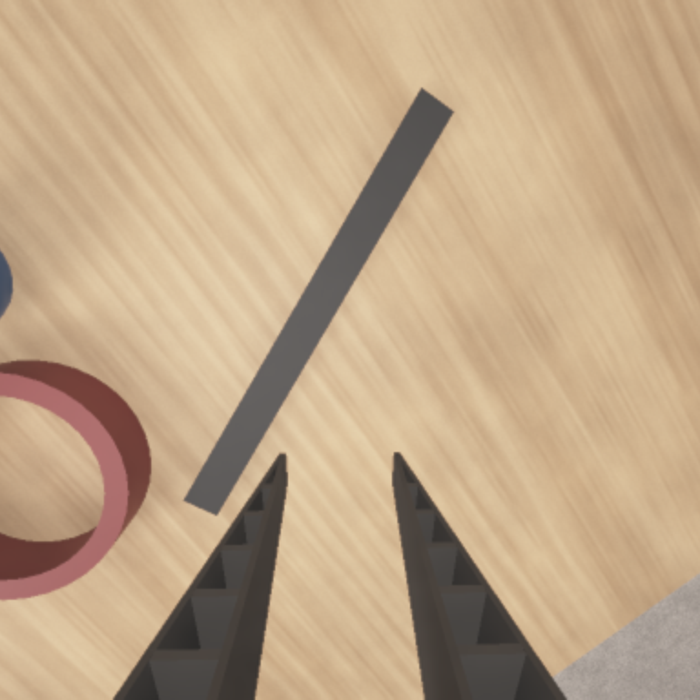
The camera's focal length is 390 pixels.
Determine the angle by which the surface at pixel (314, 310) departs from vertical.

90°

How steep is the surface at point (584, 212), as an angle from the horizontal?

0°

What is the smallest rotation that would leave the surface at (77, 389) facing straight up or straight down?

89°

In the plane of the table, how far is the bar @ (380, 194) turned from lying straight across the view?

59°

